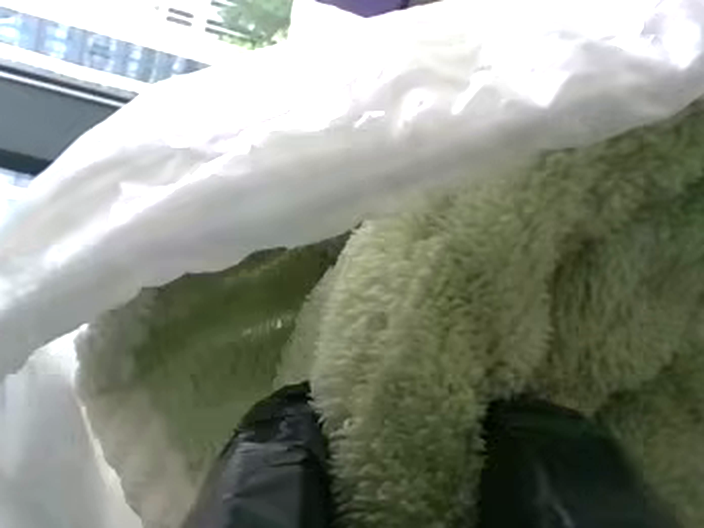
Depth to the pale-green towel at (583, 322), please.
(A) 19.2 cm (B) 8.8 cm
B
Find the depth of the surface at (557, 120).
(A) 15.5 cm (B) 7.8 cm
B
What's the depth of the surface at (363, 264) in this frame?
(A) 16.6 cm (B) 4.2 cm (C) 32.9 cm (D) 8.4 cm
D
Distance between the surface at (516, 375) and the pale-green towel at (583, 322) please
1.2 cm
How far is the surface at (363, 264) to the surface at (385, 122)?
1.5 cm
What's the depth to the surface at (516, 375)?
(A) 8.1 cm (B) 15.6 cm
A
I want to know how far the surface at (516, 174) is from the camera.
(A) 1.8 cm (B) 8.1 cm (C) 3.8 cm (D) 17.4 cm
B
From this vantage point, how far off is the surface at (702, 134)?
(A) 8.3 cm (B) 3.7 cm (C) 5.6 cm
A
